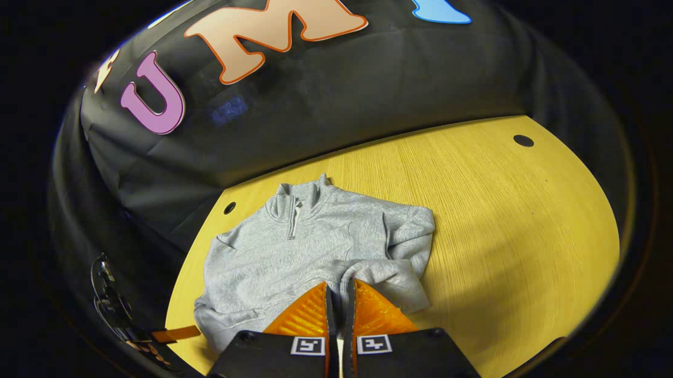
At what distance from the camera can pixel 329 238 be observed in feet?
0.942

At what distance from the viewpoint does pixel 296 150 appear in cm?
54.3

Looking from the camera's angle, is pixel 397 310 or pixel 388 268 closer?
pixel 397 310

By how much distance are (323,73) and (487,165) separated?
0.410 meters

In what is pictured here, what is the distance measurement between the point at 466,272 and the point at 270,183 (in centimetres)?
56.3

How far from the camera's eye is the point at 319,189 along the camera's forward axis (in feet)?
1.365

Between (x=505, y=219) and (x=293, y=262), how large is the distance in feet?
1.110

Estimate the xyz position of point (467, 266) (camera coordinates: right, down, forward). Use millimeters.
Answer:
(170, 110, 192)

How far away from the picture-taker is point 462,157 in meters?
0.354

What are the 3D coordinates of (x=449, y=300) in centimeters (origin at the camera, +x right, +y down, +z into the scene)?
(13.6, 14.9, 16.8)

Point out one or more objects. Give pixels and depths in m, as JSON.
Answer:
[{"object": "table", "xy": [498, 220], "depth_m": 0.216}, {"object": "sweatshirt", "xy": [309, 245], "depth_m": 0.296}]

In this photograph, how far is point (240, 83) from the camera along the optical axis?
0.368 meters

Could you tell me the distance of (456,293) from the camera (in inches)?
6.71

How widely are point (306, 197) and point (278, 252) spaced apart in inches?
6.28

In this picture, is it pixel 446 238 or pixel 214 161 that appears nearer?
pixel 446 238

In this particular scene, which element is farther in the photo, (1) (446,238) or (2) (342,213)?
(2) (342,213)

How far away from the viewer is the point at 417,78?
34.3 centimetres

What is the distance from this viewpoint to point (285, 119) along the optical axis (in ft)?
1.487
